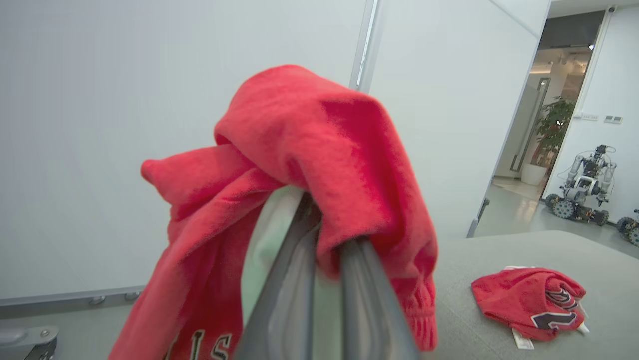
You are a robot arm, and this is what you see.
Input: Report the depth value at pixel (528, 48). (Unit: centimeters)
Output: Roughly 118.8 cm
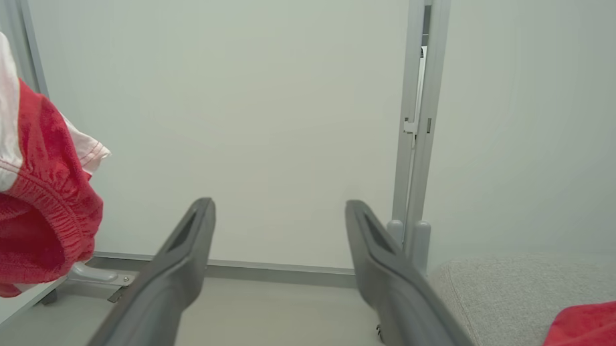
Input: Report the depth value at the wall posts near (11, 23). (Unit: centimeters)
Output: Roughly 70.4 cm
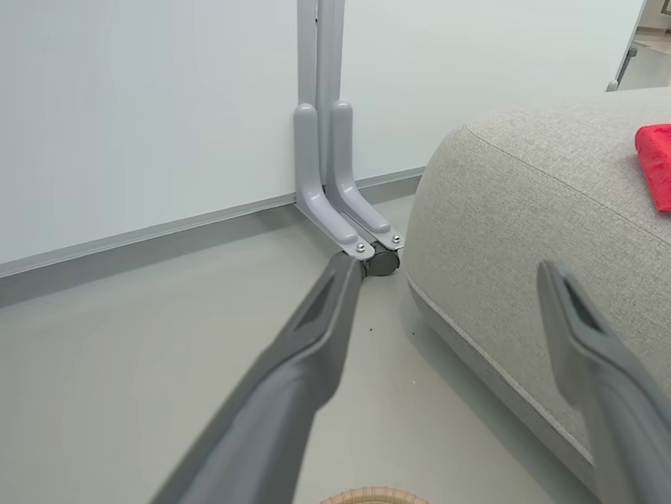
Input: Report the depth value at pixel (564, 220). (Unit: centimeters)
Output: Roughly 36.2 cm
